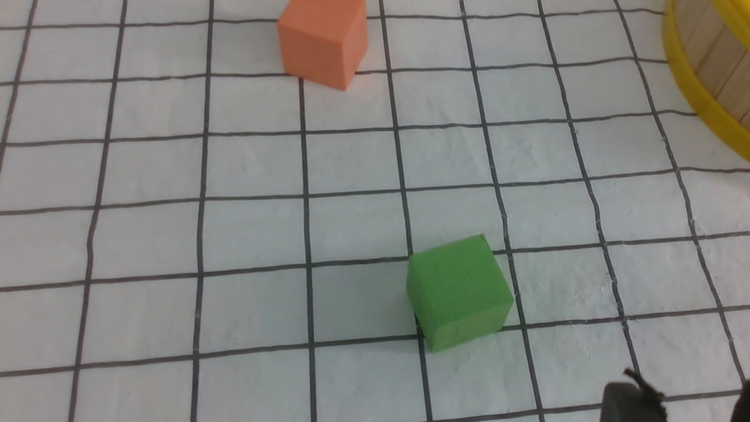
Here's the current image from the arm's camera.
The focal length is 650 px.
Prompt: Tell me how wide the green cube at column 458, row 292 is. Reply in plain English.
Response: roughly 4.4 centimetres

Prompt: distance camera the green cube at column 458, row 292
Reply in plain English.
Response: 27.0 centimetres.

